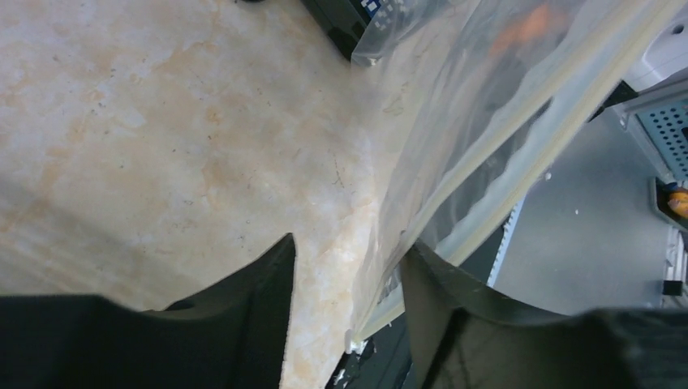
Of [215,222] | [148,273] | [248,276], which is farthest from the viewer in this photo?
[215,222]

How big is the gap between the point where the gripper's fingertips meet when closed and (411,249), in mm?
34

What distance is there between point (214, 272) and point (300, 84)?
18.1 centimetres

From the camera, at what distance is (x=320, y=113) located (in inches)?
13.00

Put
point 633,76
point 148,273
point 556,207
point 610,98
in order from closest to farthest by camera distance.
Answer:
point 148,273, point 633,76, point 610,98, point 556,207

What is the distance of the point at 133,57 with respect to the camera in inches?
10.11

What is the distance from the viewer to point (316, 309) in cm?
29.7

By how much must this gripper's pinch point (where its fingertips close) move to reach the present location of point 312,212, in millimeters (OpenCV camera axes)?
(-33, -3, 160)

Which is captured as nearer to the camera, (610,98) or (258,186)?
(258,186)

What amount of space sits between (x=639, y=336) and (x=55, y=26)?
33.1cm

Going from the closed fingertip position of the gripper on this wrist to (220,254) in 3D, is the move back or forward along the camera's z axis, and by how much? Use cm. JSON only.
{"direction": "forward", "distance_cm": 11.6}

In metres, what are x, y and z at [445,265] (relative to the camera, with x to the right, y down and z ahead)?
(0.029, 0.021, 0.105)

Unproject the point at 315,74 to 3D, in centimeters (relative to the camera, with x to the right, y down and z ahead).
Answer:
(-3.3, -11.5, 33.5)

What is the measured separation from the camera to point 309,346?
0.289 meters

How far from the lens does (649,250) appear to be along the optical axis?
62.1 cm

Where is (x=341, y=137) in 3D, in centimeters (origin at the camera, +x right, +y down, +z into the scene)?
(-0.7, -5.5, 33.8)

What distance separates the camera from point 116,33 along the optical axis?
0.254 m

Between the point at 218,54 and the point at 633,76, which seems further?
the point at 633,76

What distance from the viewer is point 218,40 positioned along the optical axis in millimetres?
292

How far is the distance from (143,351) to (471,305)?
59 mm

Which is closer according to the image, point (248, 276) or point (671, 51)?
point (248, 276)

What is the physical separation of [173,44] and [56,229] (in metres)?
0.158

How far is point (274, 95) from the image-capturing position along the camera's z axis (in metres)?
0.310

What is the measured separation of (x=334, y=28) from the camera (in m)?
0.331

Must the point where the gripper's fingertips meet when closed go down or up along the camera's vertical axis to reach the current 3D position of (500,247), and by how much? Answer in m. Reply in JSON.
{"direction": "down", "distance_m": 0.044}

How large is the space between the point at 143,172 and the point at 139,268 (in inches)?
2.66
